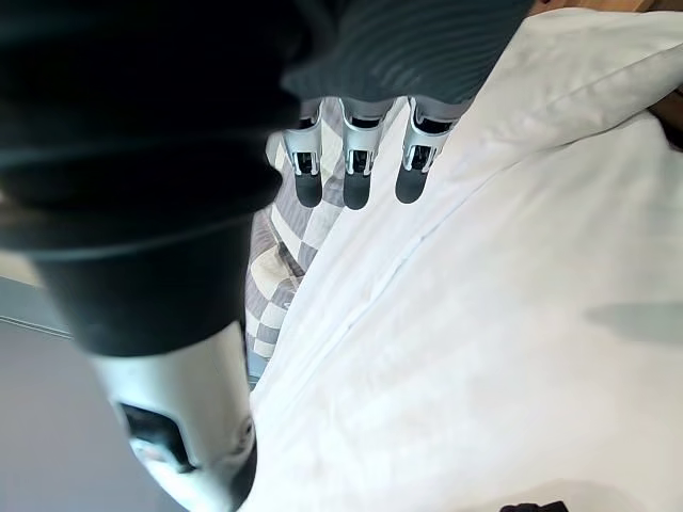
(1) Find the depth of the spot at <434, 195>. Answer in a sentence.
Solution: The depth is 0.357 m.
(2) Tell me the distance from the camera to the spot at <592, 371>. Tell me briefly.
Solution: About 0.198 m from the camera.
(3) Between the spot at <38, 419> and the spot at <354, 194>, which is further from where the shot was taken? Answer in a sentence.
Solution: The spot at <38, 419> is more distant.
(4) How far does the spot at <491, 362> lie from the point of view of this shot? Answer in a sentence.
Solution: I'd estimate 0.249 m.
